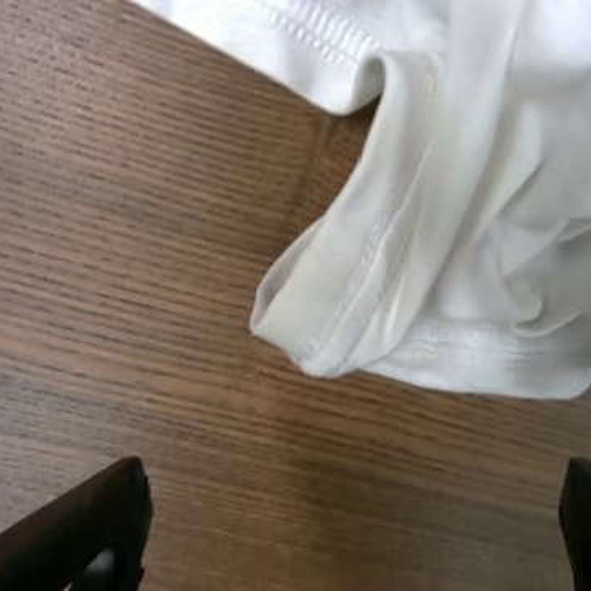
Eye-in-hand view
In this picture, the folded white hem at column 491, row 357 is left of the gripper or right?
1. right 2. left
1.

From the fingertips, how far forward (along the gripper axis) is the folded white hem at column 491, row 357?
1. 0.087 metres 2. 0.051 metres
2.

